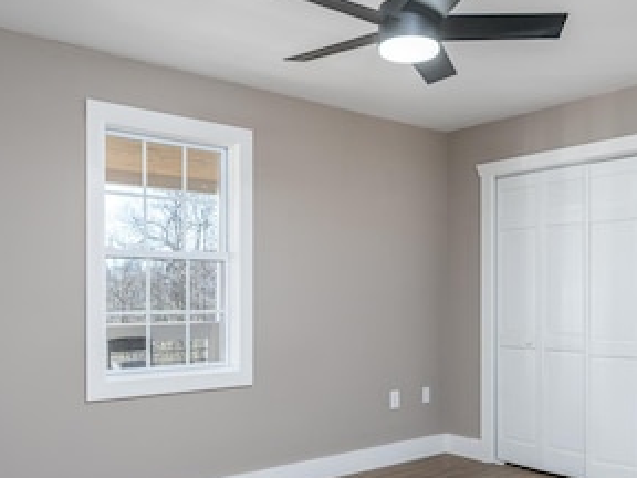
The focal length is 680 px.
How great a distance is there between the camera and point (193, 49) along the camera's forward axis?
3.94 metres

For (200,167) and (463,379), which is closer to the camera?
(200,167)

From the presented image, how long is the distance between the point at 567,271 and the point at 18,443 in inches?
141

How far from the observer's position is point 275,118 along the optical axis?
4684 millimetres

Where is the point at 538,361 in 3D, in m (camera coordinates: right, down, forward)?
(1.63, 0.91, 4.84)

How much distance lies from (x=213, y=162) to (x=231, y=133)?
0.22 metres

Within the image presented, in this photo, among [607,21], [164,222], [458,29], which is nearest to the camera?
[458,29]

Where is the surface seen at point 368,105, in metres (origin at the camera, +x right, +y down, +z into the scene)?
(0.37, -0.93, 4.92)

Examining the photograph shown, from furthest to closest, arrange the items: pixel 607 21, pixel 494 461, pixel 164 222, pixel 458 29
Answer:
pixel 494 461
pixel 164 222
pixel 607 21
pixel 458 29

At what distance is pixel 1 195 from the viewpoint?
364 cm

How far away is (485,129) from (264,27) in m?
2.38

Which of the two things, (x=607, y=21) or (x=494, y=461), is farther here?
(x=494, y=461)

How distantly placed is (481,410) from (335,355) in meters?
1.31

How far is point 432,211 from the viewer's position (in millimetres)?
5552

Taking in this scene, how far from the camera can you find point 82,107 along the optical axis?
392cm

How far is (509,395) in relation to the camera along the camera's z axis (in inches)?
198

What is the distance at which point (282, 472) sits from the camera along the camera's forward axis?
4.47 metres

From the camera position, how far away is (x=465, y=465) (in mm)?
4993

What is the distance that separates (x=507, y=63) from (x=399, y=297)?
2.03m

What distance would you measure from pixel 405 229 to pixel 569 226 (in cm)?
127

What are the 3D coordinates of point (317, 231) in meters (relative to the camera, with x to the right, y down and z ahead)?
(0.01, -0.04, 4.83)

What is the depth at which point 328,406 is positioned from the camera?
4.78 meters

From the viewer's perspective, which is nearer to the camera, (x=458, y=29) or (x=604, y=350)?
(x=458, y=29)
